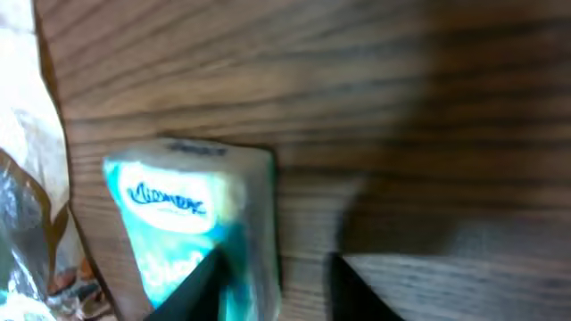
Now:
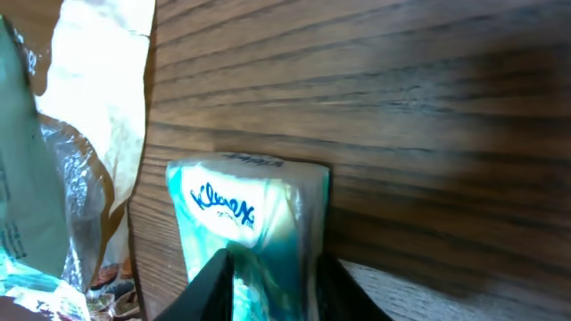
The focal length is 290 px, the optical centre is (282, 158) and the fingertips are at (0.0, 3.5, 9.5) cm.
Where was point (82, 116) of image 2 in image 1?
out of view
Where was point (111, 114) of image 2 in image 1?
[21, 119]
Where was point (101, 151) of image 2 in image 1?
[20, 158]
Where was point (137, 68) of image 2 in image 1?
[31, 68]
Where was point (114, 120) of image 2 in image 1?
[26, 125]
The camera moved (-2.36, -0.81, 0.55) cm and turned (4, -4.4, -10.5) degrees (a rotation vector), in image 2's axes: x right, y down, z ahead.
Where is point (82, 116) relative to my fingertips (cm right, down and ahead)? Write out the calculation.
In image 1: out of view, so can't triangulate
Depth ≈ 13.0 cm
Right of the camera = (x − centre x) × depth / focal length = (82 − 282) × 13.0 / 290 = -9.0 cm
Down from the camera = (y − centre y) × depth / focal length = (116 − 158) × 13.0 / 290 = -1.9 cm
Offset = (right, down, depth) − fingertips = (-9.0, -1.9, 13.0) − (0.0, 3.5, 9.5) = (-9.0, -5.4, 3.5) cm
Between the fingers? no
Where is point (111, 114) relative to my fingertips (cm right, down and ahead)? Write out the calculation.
In image 1: (21, 119)
Lens distortion: small
With the camera's turn undone = (21, 119) rotated by (-4, 4.4, 10.5) degrees = (70, 100)
Parallax in x = 70 − 111 = -41 px
Pixels from centre = 70 − 282 = -212 px
Depth = (focal length × move right − pixels from centre × move ahead) / parallax = (290 × (-2.36) − (-212) × 0.55) / (-41) = (-684.4 − (-116.6)) / (-41) = -567.8 / (-41) = 13.8 cm
Right of the camera = (x − centre x) × depth / focal length = (111 − 282) × 13.8 / 290 = -8.1 cm
Down from the camera = (y − centre y) × depth / focal length = (114 − 158) × 13.8 / 290 = -2.1 cm
Offset = (right, down, depth) − fingertips = (-8.1, -2.1, 13.8) − (0.0, 3.5, 9.5) = (-8.1, -5.6, 4.3) cm
Between the fingers? no
